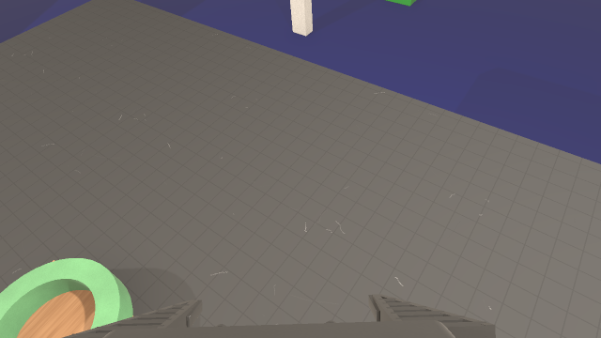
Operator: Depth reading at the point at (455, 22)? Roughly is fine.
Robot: 6 ft, roughly.
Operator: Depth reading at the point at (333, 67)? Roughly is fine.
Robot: 5 ft, roughly.
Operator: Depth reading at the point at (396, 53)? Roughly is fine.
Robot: 5 ft, roughly.
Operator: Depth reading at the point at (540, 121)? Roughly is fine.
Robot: 4 ft, roughly.
